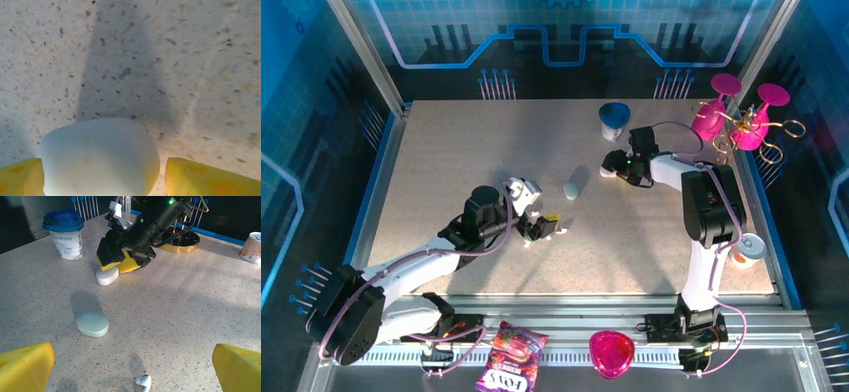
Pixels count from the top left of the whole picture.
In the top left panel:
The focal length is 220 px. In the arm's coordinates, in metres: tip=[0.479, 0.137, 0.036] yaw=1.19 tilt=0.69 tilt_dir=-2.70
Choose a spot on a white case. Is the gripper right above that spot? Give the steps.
White case: pixel (100, 168)
Where the gripper would land: (104, 170)
Gap right in the image ≈ 0.005 m
Gap up in the image ≈ 0.006 m
Image right, in the arm's axes = (cos(yaw), sin(yaw)) = (cos(1.19), sin(1.19)) = (0.372, 0.928)
Image up, in the arm's axes = (-sin(yaw), cos(yaw)) = (-0.928, 0.372)
Move = gap right × image right + gap up × image up = 0.005 × (0.372, 0.928) + 0.006 × (-0.928, 0.372) = (-0.004, 0.007) m
Target = tip + move = (0.479, 0.137) + (-0.004, 0.007) = (0.475, 0.144) m
Length of the move = √((-0.004)² + 0.007²) = 0.008 m
Lined up (within 0.02 m)? 0.008 < 0.02, so yes
